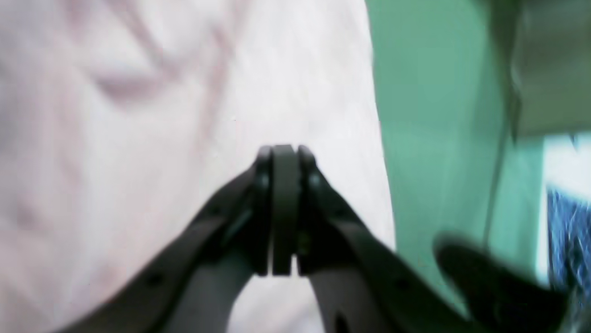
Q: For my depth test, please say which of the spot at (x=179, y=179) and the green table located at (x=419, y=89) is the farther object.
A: the green table located at (x=419, y=89)
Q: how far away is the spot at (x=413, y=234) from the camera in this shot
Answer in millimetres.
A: 362 mm
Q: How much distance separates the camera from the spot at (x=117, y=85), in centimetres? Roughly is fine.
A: 17 cm
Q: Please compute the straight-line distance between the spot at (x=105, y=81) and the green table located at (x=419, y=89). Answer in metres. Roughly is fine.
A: 0.34 m
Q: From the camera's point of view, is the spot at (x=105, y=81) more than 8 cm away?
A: yep
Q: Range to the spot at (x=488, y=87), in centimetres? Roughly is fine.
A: 52 cm
